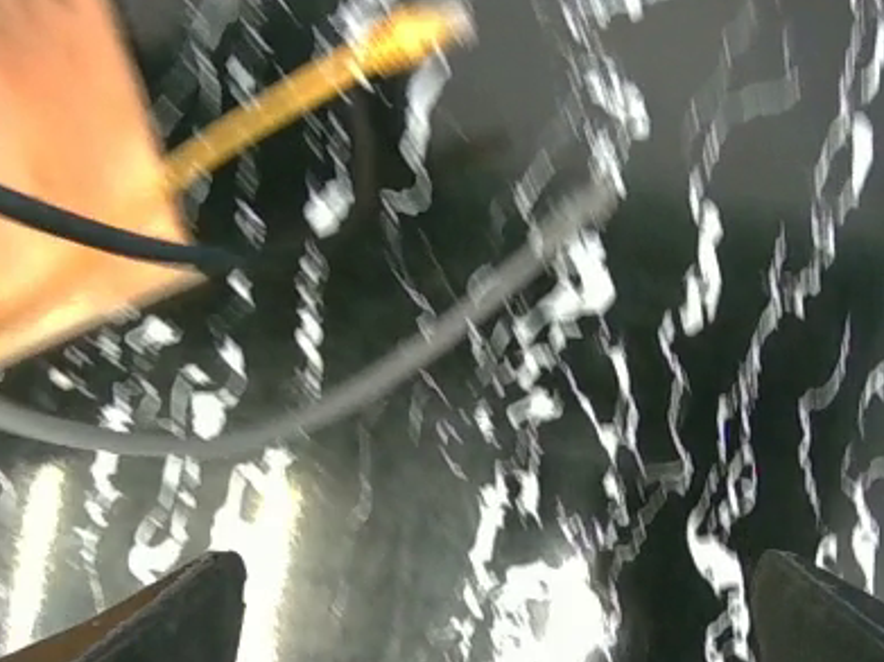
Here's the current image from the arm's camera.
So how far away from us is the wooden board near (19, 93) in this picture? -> ~43 centimetres.
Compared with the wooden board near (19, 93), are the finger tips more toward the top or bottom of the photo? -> Bottom.
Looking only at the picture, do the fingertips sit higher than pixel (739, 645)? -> Yes.
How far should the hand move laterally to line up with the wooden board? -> 24 centimetres to the left.
